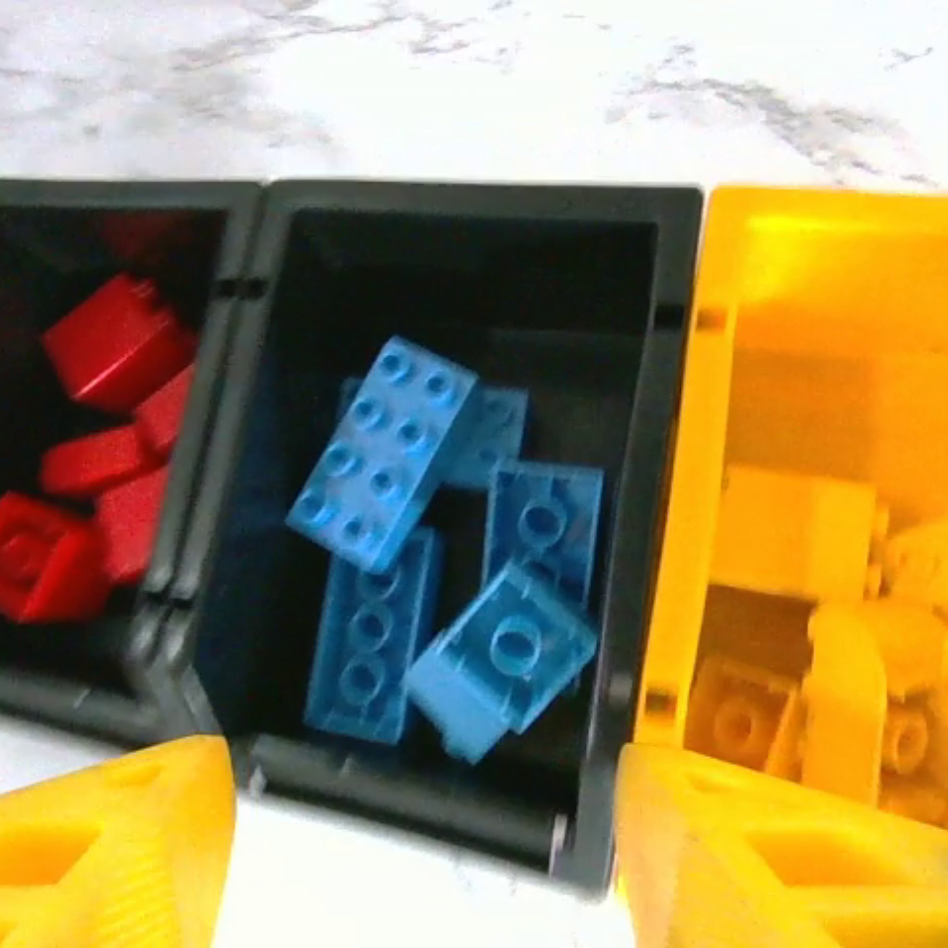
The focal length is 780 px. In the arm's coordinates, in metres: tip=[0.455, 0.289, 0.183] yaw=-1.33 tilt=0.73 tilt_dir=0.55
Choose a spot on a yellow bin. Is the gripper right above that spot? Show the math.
Yellow bin: pixel (713, 395)
Going straight down, the gripper lands at: (562, 725)
Offset right in the picture ≈ 0.046 m
Offset up in the picture ≈ 0.076 m
Picture right, in the arm's axes = (cos(yaw), sin(yaw)) = (cos(-1.33), sin(-1.33)) = (0.238, -0.971)
Picture up, in the arm's axes = (-sin(yaw), cos(yaw)) = (0.971, 0.238)
Move = offset right × picture right + offset up × picture up = 0.046 × (0.238, -0.971) + 0.076 × (0.971, 0.238) = (0.085, -0.027) m
Goal = tip + move = (0.455, 0.289) + (0.085, -0.027) = (0.540, 0.262) m
Length of the move = √(0.085² + (-0.027)²) = 0.089 m
Lined up (within 0.02 m)? 0.089 ≥ 0.02, so no
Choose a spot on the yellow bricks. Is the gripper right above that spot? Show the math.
Yellow bricks: pixel (814, 538)
Going straight down, the gripper lands at: (562, 725)
Offset right in the picture ≈ 0.071 m
Offset up in the picture ≈ 0.050 m
Picture right, in the arm's axes = (cos(yaw), sin(yaw)) = (cos(-1.33), sin(-1.33)) = (0.238, -0.971)
Picture up, in the arm's axes = (-sin(yaw), cos(yaw)) = (0.971, 0.238)
Move = offset right × picture right + offset up × picture up = 0.071 × (0.238, -0.971) + 0.050 × (0.971, 0.238) = (0.065, -0.057) m
Goal = tip + move = (0.455, 0.289) + (0.065, -0.057) = (0.520, 0.232) m
Length of the move = √(0.065² + (-0.057)²) = 0.086 m
Lined up (within 0.02 m)? 0.086 ≥ 0.02, so no
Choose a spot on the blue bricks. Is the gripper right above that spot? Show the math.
Blue bricks: pixel (384, 459)
Going straight down, the gripper lands at: (562, 725)
Offset right in the picture ≈ -0.044 m
Offset up in the picture ≈ 0.076 m
Picture right, in the arm's axes = (cos(yaw), sin(yaw)) = (cos(-1.33), sin(-1.33)) = (0.238, -0.971)
Picture up, in the arm's axes = (-sin(yaw), cos(yaw)) = (0.971, 0.238)
Move = offset right × picture right + offset up × picture up = -0.044 × (0.238, -0.971) + 0.076 × (0.971, 0.238) = (0.063, 0.061) m
Goal = tip + move = (0.455, 0.289) + (0.063, 0.061) = (0.518, 0.350) m
Length of the move = √(0.063² + 0.061²) = 0.088 m
Lined up (within 0.02 m)? 0.088 ≥ 0.02, so no
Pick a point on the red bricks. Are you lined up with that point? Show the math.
Red bricks: pixel (105, 340)
Going straight down, the gripper lands at: (562, 725)
Offset right in the picture ≈ -0.158 m
Offset up in the picture ≈ 0.135 m
Picture right, in the arm's axes = (cos(yaw), sin(yaw)) = (cos(-1.33), sin(-1.33)) = (0.238, -0.971)
Picture up, in the arm's axes = (-sin(yaw), cos(yaw)) = (0.971, 0.238)
Move = offset right × picture right + offset up × picture up = -0.158 × (0.238, -0.971) + 0.135 × (0.971, 0.238) = (0.093, 0.186) m
Goal = tip + move = (0.455, 0.289) + (0.093, 0.186) = (0.548, 0.475) m
Length of the move = √(0.093² + 0.186²) = 0.208 m
Lined up (within 0.02 m)? 0.208 ≥ 0.02, so no
